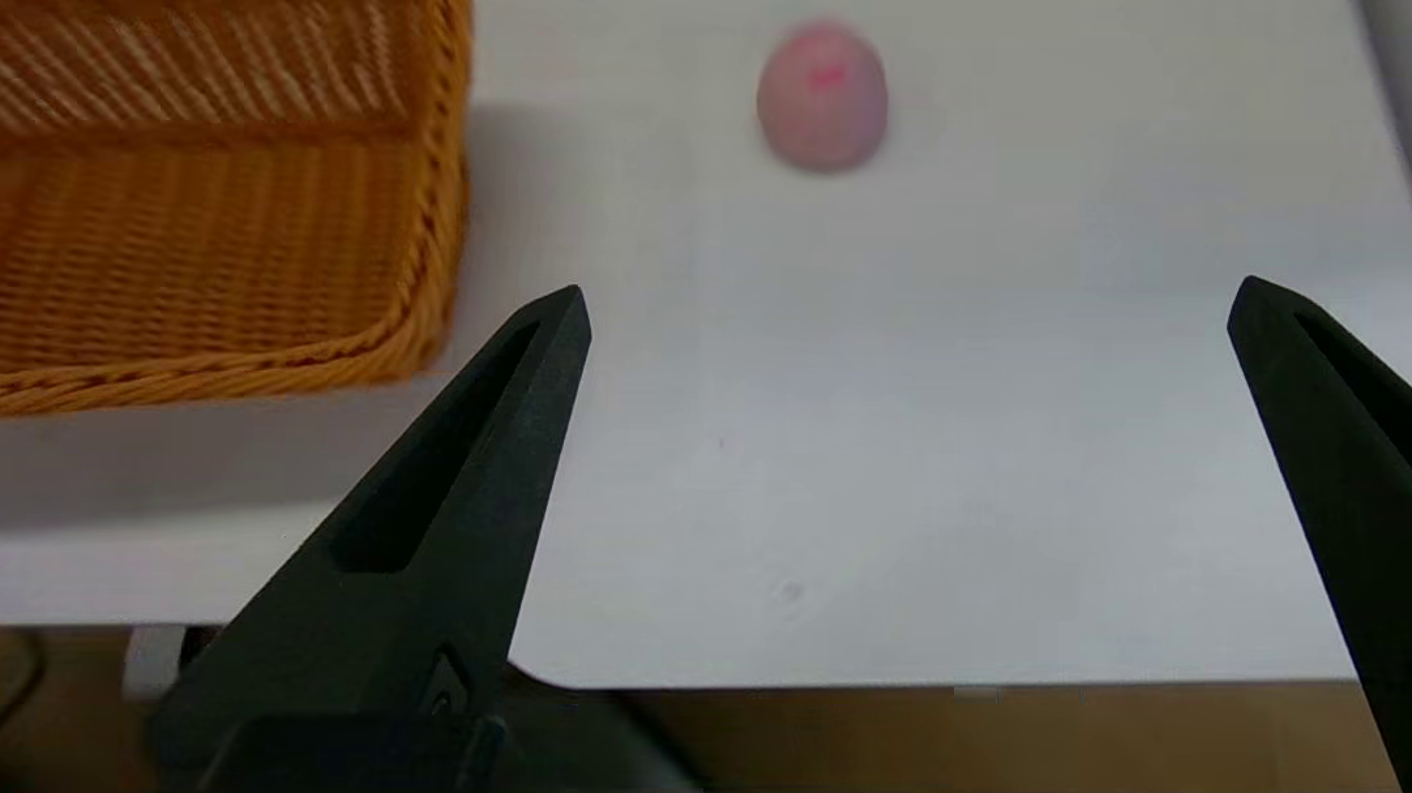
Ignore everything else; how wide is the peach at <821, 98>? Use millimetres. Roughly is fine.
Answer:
It measures about 59 mm.
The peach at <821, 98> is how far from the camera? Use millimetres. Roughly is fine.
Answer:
I'd say 360 mm.
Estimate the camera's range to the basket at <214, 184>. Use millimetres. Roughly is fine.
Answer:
Estimated at 385 mm.
